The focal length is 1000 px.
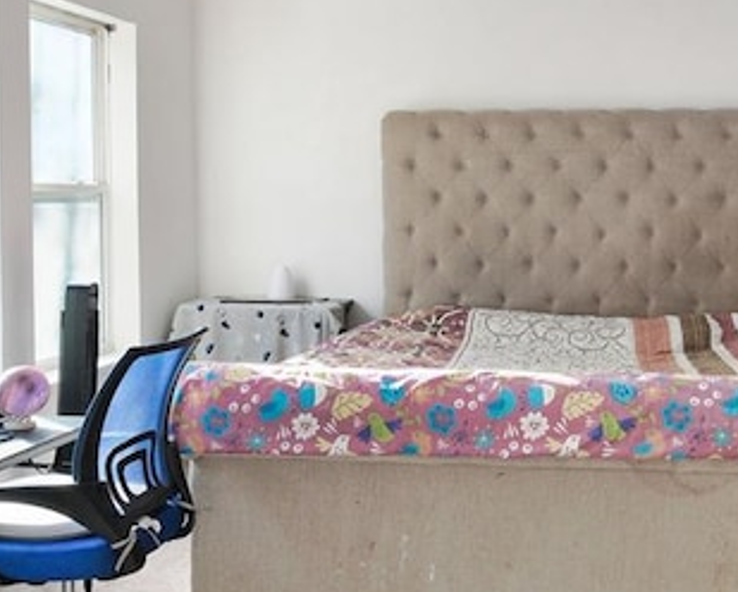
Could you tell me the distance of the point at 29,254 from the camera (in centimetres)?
383

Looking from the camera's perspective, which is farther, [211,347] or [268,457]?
[211,347]

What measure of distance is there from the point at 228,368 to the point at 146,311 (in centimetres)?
217

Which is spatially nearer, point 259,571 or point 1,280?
point 259,571

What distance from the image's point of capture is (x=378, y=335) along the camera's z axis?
4.29 m

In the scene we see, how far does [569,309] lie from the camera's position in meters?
4.63

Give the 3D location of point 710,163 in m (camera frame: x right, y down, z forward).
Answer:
(1.55, -0.60, 4.39)

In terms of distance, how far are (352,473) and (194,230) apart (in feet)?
9.14

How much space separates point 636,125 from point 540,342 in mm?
1138

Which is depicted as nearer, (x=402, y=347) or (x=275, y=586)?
(x=275, y=586)

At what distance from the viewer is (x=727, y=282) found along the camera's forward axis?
444 cm

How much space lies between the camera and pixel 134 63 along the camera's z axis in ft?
15.1

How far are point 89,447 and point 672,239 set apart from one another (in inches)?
120

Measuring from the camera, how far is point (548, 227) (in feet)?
15.1

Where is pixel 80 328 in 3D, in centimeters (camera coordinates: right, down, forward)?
(-93, 10, 343)

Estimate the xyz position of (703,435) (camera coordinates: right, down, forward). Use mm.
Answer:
(810, 341, 2362)

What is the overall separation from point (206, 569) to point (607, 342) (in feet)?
6.75

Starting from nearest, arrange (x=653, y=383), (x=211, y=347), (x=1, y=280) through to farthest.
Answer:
(x=653, y=383) → (x=1, y=280) → (x=211, y=347)

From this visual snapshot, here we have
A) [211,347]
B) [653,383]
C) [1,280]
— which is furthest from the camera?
[211,347]

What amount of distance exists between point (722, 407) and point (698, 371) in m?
1.45

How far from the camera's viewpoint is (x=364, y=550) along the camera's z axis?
106 inches

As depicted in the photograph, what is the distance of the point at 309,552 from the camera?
8.95ft

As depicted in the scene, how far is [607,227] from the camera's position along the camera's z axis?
4.55 meters
